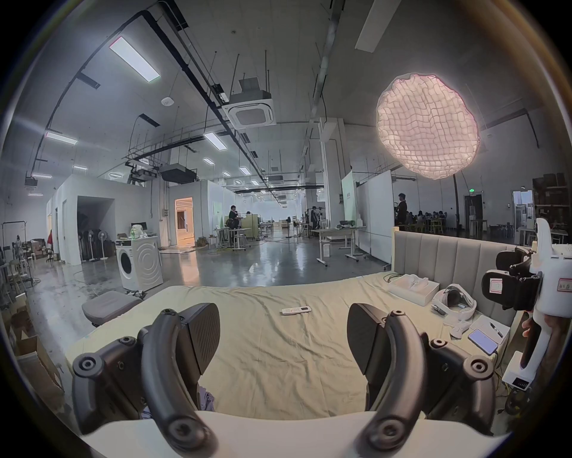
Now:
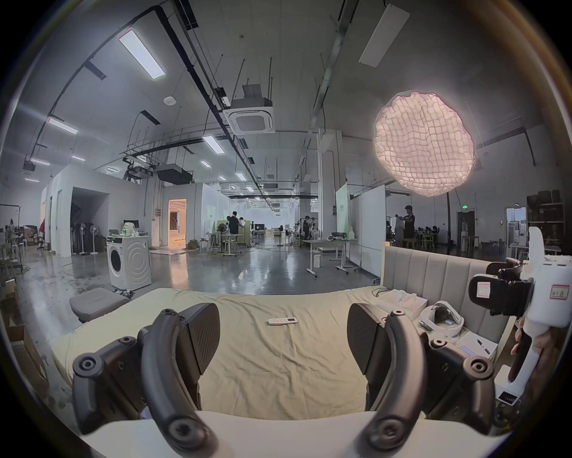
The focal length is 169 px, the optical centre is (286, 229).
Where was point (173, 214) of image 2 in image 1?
[180, 213]
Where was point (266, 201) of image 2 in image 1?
[272, 194]
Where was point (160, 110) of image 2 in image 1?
[158, 111]
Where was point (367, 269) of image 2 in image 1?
[377, 256]
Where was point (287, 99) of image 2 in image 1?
[286, 90]
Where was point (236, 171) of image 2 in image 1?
[240, 165]
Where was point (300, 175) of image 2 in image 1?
[305, 165]
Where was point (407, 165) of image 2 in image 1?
[411, 148]
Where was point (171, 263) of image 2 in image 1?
[181, 261]
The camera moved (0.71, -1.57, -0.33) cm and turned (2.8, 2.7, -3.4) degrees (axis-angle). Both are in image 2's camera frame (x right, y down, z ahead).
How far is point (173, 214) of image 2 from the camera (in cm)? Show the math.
Match in image 1: (180, 213)
Lens distortion: too large to triangulate
Estimated depth ~ 669.3 cm
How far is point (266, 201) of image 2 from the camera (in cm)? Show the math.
Match in image 1: (272, 194)
Lens distortion: small
Without the rotation = (272, 194) rotated by (-2.8, -2.7, 3.4) degrees = (266, 201)
Disparity in x = 266 - 266 = 0 px, too small to triangulate
Estimated depth ~ 725.7 cm
